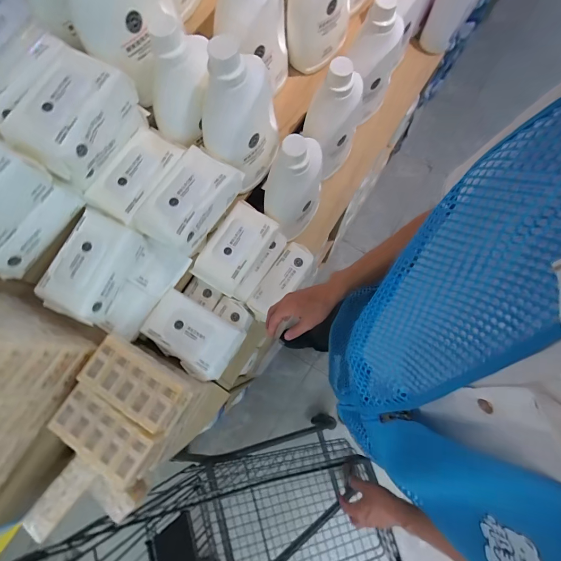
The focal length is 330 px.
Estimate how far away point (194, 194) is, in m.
0.583
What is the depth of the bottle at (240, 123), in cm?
62.2
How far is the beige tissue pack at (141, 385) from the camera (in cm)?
58.8
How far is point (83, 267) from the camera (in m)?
0.575
